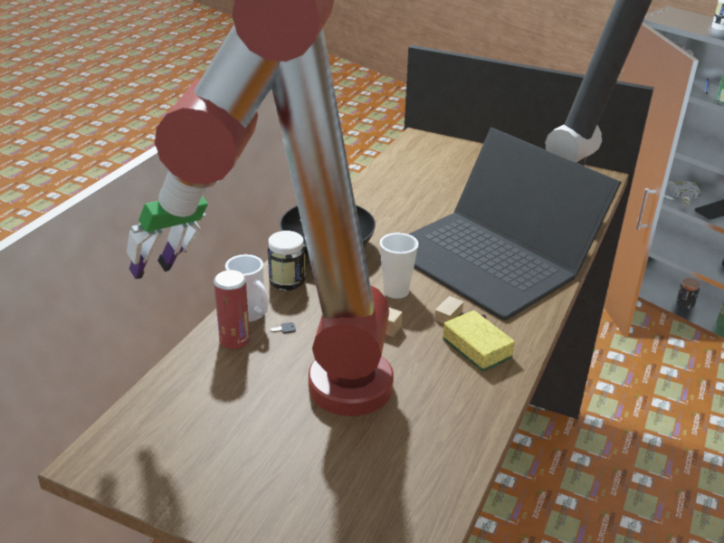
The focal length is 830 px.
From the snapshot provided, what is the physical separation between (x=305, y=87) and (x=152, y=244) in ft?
1.12

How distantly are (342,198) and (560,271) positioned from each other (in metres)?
0.66

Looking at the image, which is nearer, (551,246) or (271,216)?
(551,246)

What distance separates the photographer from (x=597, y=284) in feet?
7.31

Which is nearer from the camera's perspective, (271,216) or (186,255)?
(186,255)

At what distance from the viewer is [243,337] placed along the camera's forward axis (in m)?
1.43

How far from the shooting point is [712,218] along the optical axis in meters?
2.71

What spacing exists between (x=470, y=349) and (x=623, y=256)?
5.065 ft

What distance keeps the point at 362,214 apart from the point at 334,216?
1.972 ft

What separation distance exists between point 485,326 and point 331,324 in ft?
1.12

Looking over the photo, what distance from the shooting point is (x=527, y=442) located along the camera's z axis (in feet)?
7.88

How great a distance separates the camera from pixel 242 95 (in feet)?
3.40

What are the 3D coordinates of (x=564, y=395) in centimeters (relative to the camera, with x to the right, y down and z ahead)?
(59.8, 36.5, 246.2)

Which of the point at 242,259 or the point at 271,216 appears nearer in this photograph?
the point at 242,259

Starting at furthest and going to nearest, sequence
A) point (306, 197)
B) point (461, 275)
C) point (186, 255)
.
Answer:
point (186, 255)
point (461, 275)
point (306, 197)

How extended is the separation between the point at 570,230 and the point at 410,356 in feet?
1.50

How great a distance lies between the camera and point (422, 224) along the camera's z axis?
1.81 meters

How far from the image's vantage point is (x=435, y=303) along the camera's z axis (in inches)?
61.70

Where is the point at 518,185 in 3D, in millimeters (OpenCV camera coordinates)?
(326, -179, 1738)

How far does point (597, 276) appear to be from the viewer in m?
2.22

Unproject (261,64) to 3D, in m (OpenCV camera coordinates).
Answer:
(-0.123, -0.254, 1.022)

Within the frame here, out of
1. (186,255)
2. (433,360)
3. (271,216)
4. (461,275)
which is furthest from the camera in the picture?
(271,216)

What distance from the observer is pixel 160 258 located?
129.4 centimetres
